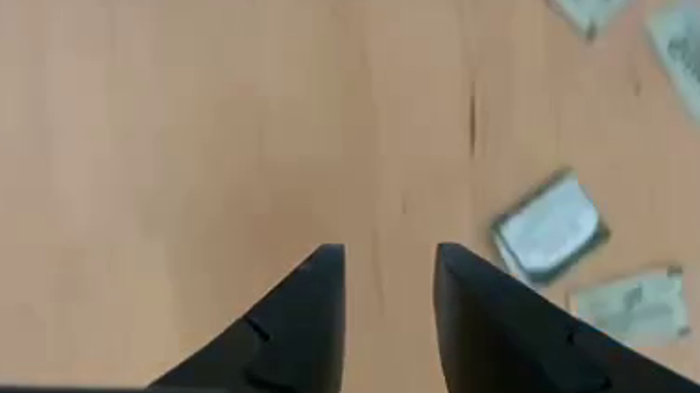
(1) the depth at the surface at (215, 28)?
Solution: About 26.3 cm
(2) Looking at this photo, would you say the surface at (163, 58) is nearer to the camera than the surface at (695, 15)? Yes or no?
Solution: Yes
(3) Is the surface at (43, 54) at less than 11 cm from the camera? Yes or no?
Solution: No
